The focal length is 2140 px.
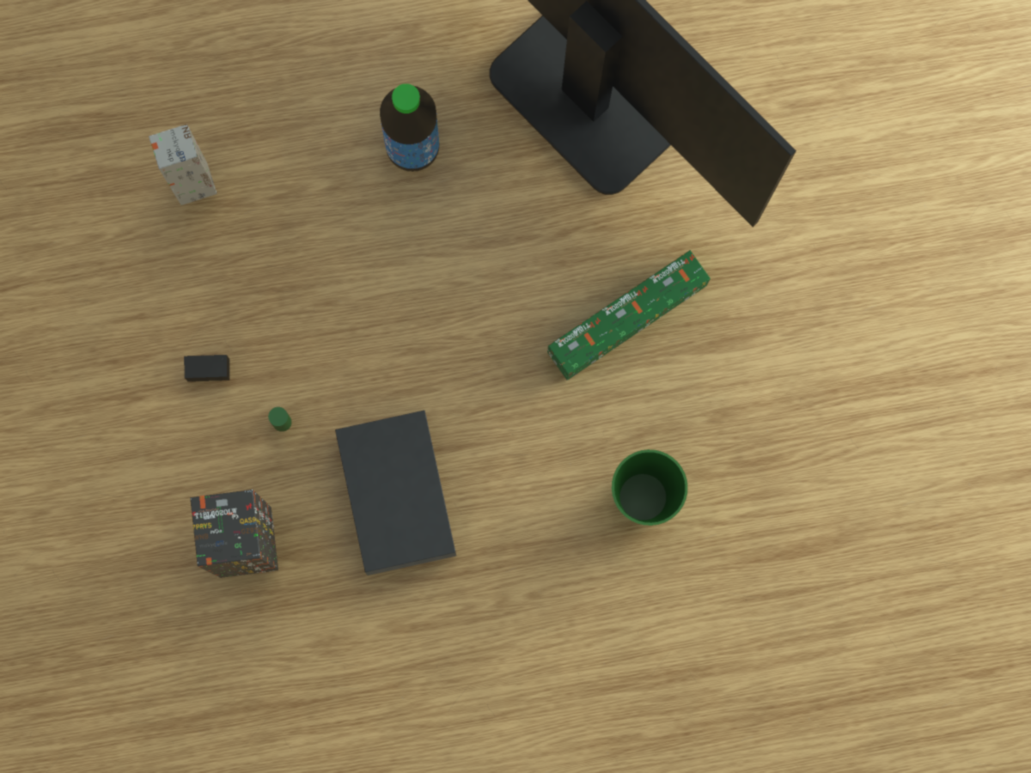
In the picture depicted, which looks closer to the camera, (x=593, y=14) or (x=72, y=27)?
(x=593, y=14)

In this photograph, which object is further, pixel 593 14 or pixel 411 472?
pixel 411 472

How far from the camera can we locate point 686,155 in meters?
2.433

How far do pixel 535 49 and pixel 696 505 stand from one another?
0.575m

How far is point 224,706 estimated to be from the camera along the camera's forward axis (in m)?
2.439

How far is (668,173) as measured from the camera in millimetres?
2539

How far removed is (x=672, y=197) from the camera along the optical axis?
2535mm

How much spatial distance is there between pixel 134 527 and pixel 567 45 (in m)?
0.741

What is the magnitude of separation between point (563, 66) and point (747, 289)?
0.345 metres

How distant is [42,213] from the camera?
2.524 metres

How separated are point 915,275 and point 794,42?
31.6 centimetres

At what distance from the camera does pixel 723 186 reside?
2.404m

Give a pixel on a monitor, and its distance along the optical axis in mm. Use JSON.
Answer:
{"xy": [637, 101], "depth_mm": 2426}

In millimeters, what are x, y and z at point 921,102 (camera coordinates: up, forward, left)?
(339, 2556, -485)

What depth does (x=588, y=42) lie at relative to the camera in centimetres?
229.3

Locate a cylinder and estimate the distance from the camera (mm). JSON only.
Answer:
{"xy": [279, 419], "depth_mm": 2440}

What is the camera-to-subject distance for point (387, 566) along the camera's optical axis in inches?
94.89

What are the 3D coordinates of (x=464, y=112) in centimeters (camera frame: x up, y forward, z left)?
(32.6, 254.8, 6.1)
